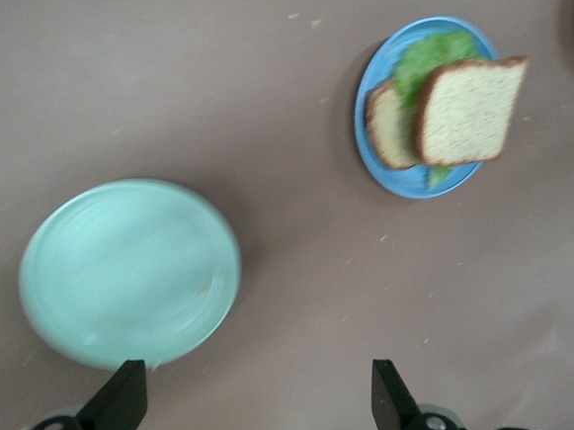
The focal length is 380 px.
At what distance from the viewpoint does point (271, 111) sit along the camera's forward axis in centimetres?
40.4

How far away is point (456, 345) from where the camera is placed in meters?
0.586

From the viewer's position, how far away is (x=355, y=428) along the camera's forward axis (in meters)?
0.561

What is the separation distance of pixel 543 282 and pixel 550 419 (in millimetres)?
318

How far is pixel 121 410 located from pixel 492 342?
0.636m

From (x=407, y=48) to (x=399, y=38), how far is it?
1.5 centimetres

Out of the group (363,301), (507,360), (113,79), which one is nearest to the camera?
(113,79)

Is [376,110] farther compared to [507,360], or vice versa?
[507,360]

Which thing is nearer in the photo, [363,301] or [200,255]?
[200,255]

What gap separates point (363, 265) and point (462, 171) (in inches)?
6.89

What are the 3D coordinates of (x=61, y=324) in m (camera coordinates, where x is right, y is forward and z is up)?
(-0.223, 0.372, -0.109)

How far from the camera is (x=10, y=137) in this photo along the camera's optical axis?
0.334m

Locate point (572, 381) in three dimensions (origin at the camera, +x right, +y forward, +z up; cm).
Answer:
(53.7, 71.1, -31.2)

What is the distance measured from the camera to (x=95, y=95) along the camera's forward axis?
347mm

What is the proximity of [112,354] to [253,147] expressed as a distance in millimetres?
264

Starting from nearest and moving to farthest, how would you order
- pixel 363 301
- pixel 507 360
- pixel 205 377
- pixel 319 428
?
pixel 205 377 → pixel 363 301 → pixel 319 428 → pixel 507 360

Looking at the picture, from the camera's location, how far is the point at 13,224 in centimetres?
35.1

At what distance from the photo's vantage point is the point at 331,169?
443mm

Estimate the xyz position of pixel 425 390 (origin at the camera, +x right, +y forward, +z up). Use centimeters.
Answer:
(21.6, 58.9, -27.4)

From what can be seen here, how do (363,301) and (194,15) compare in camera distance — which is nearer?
(194,15)

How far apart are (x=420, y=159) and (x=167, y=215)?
289 mm

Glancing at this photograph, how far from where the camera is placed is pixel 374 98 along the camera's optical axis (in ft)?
1.387

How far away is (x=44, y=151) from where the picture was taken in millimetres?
345
